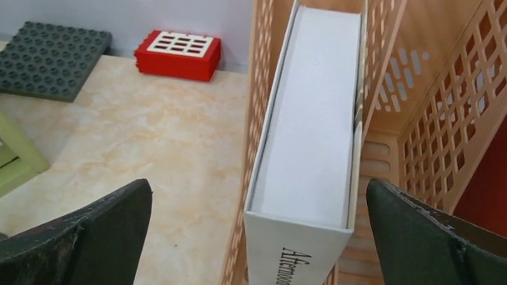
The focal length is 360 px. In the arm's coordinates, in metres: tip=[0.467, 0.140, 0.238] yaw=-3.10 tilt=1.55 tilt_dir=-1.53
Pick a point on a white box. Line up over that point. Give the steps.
White box: pixel (301, 195)
Where the gripper would land: (259, 190)
Offset right in the picture ~ 0.018 m
Offset up in the picture ~ -0.003 m
Picture right, in the arm's axes = (cos(yaw), sin(yaw)) = (cos(-3.10), sin(-3.10)) = (-0.999, -0.042)
Picture up, in the arm's axes = (-sin(yaw), cos(yaw)) = (0.042, -0.999)
Move = offset right * picture right + offset up * picture up = 0.018 * (-0.999, -0.042) + (-0.003) * (0.042, -0.999) = (-0.018, 0.002) m
Target = tip + move = (0.467, 0.140) + (-0.018, 0.002) = (0.449, 0.142) m
Length of the move = sqrt((-0.018)**2 + 0.002**2) = 0.018 m
Lined up before the move (within 0.02 m)? 0.018 < 0.02, so yes
